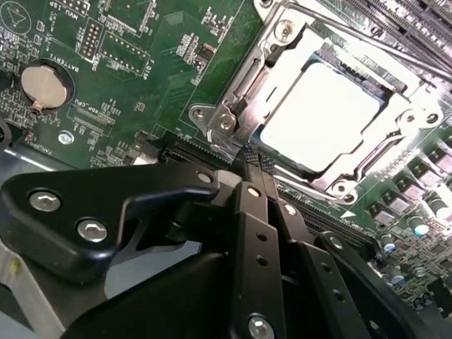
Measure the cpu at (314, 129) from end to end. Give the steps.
True span: about 4.3 cm
Opposite edges: (295, 161), (346, 79)
Span in pixels = sqrt((346 - 295)^2 + (161 - 79)^2) = 97 px
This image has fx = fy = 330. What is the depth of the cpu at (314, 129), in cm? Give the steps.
Distance = focal length * true span / span in pixels = 330 * 4.3 / 97 = 14.6 cm
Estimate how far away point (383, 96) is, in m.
0.144
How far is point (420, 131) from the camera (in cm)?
15.8
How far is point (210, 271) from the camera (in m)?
0.081
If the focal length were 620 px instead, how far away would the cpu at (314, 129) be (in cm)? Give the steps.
Distance = focal length * true span / span in pixels = 620 * 4.3 / 97 = 27.5 cm
